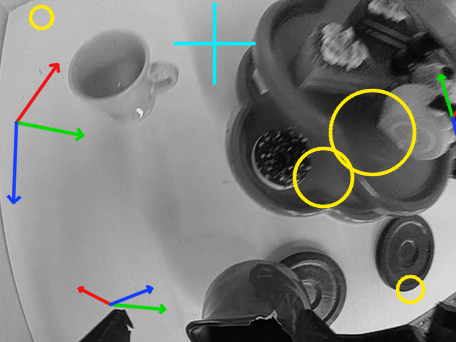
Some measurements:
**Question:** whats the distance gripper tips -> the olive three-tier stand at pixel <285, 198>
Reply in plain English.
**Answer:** 23.7 cm away.

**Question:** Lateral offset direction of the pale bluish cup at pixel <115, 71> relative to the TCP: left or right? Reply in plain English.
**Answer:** My answer: left.

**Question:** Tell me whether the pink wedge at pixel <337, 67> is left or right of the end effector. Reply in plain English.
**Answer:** My answer: right.

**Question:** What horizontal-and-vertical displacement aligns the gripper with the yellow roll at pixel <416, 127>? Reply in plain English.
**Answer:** The move is 14.6 cm to the right and 6.0 cm up.

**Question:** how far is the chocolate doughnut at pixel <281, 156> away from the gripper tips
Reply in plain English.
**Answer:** 22.7 cm away.

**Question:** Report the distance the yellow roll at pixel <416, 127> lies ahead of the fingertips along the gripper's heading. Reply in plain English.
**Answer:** 9.7 cm forward.

